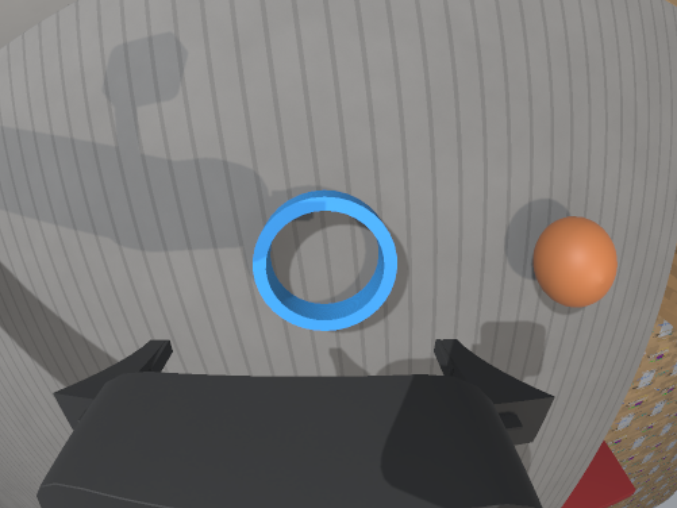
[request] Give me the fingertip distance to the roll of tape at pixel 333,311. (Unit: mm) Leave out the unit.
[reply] 128
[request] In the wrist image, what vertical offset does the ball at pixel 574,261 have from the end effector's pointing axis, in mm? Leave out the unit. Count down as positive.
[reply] -9
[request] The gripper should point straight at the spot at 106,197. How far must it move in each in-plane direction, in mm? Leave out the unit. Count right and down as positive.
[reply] (-152, -41)
